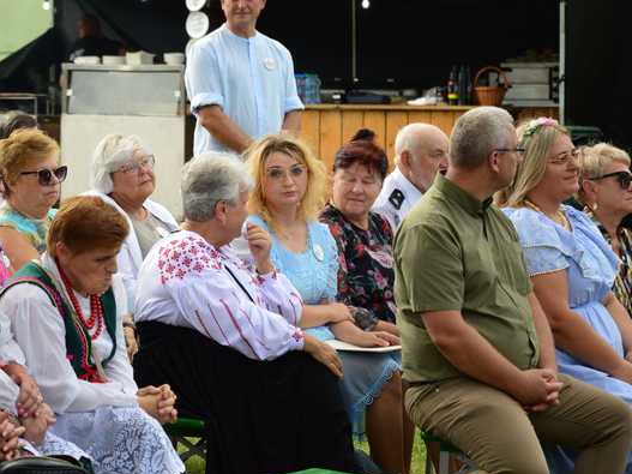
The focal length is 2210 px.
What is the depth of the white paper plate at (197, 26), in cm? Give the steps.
Edges: (197, 11), (197, 38)
Actual size ≈ 25.0 cm
Apparent size = 38 − 11 = 27 px
Distance from the camera = focal length × actual size / apparent size = 2210 × 25.0 / 27 = 2046.3 cm
